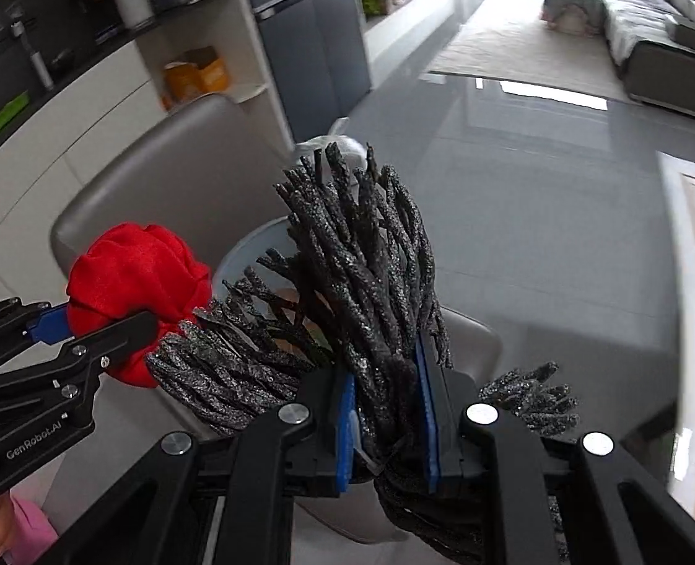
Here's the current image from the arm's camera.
(1) In this picture, how far from the camera is the red cloth at pixel x=138, y=276? No need to be exact.
Solution: 157 millimeters
(2) Let me know the depth of the bin at pixel x=256, y=245. No need to be exact.
Solution: 501 millimeters
(3) How far are the red cloth at pixel x=138, y=276 and the surface at x=692, y=385 from each other? No need to be exact.
Solution: 452 millimeters
(4) How far is the surface at x=452, y=39 from me, looking through this camera? No need to be exact.
Solution: 2564 millimeters
(5) Is the surface at x=600, y=10 in front of the surface at x=546, y=170, as seen from the camera? True or false?
Solution: false
(6) If I drew a straight line from the bin at pixel x=256, y=245 to the surface at x=452, y=39, how long would it be? No need to be exact.
Solution: 2966 millimeters
